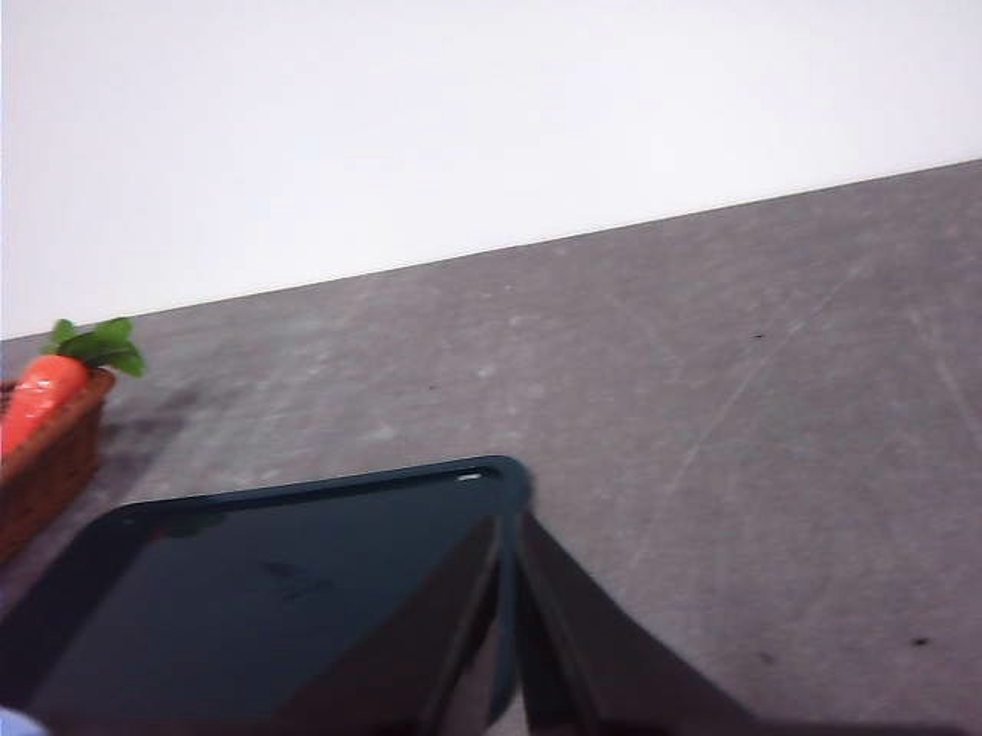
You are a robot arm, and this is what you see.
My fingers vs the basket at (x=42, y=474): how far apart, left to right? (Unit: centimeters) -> left 28.4
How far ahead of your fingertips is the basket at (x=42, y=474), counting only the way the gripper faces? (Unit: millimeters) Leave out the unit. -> 270
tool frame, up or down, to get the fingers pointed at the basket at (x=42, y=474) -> down
